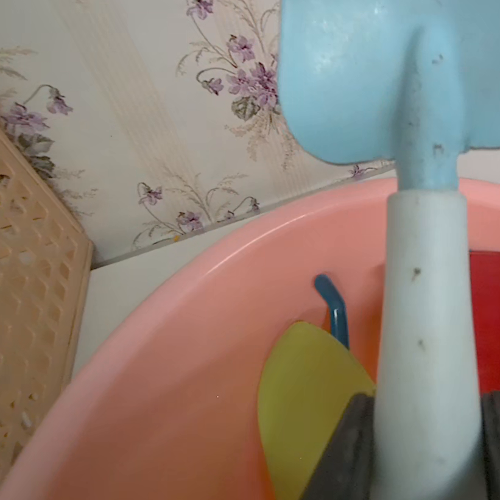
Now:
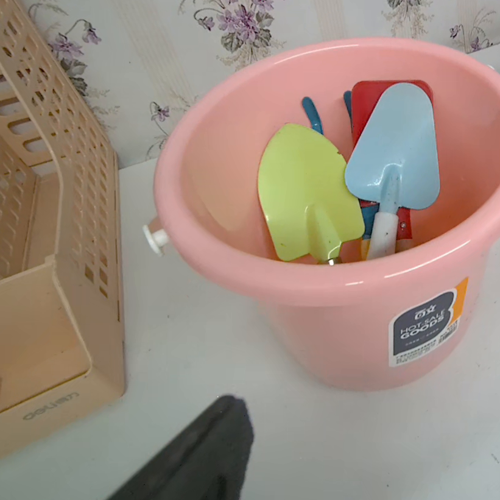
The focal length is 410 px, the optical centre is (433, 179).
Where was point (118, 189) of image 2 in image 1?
[84, 297]
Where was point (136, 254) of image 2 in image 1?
hidden
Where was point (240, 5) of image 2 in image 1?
[257, 63]
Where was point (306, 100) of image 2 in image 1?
[321, 279]
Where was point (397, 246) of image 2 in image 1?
out of view
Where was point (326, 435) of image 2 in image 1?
out of view
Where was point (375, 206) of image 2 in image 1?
hidden
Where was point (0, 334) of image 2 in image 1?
out of view
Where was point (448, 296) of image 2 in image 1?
out of view
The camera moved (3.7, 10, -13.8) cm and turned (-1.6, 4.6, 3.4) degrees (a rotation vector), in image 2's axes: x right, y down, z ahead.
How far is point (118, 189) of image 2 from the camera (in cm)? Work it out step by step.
Same point in image 1: (84, 297)
Lens distortion: small, but non-square pixels can throw off triangulation
Estimated depth ≈ 47.1 cm
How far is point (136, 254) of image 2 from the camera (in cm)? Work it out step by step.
Same point in image 1: hidden, so can't triangulate
Estimated depth ≈ 40.9 cm
